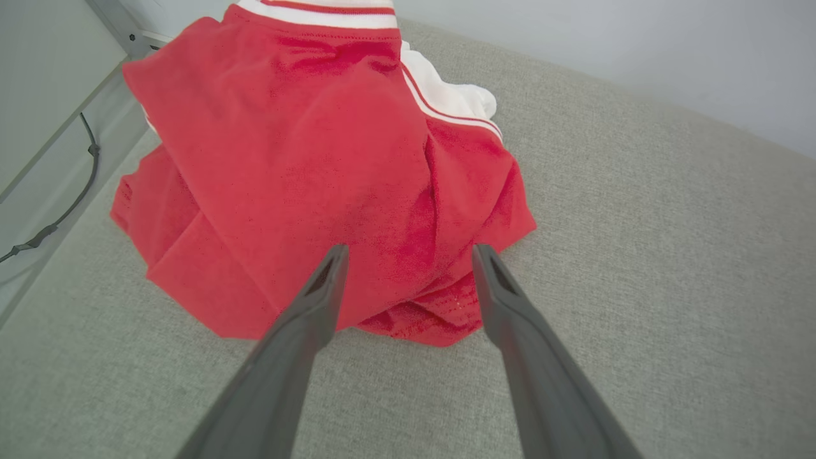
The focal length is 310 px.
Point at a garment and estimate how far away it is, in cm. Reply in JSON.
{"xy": [306, 159], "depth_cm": 14.1}
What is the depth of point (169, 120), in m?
0.145
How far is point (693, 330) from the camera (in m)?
0.157
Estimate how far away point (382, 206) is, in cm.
13.9
